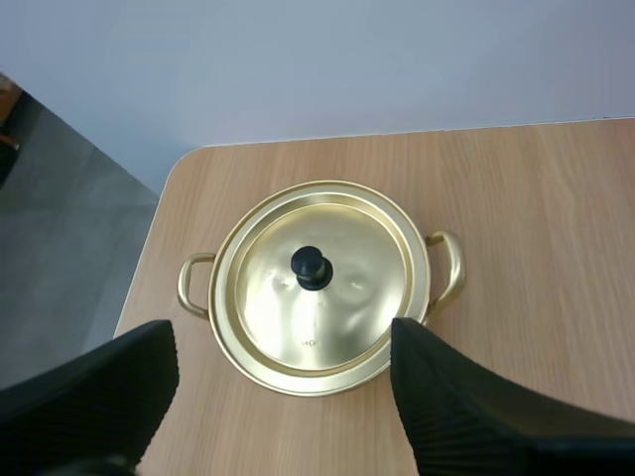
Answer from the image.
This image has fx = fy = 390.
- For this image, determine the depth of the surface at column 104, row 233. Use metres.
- roughly 1.48 metres
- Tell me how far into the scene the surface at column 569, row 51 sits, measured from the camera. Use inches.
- roughly 12 inches
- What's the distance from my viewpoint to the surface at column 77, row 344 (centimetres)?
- roughly 127 centimetres
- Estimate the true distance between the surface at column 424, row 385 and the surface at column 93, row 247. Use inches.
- roughly 64 inches
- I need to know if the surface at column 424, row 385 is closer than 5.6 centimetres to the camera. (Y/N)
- N
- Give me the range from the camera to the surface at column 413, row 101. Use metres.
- roughly 0.38 metres
